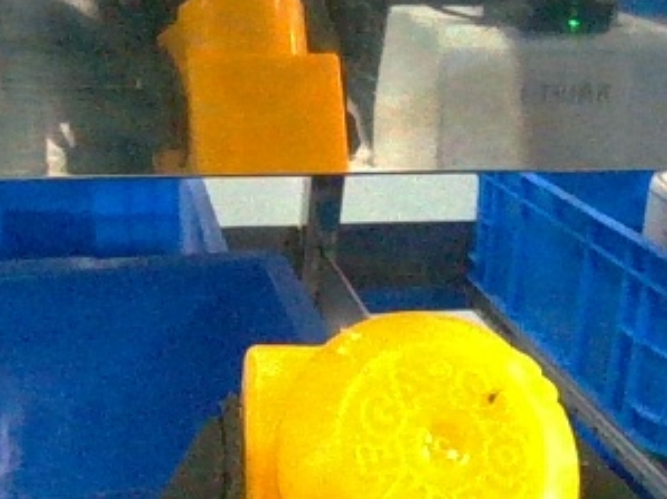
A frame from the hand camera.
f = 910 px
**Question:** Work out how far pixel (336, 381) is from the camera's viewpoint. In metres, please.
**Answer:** 0.077 m

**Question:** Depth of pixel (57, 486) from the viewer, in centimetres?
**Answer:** 59.2 cm

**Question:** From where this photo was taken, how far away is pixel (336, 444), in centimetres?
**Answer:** 7.2 cm

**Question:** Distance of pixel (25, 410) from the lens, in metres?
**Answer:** 0.568 m

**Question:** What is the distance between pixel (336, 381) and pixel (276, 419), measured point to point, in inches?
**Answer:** 0.4 in

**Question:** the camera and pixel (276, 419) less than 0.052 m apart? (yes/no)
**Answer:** no

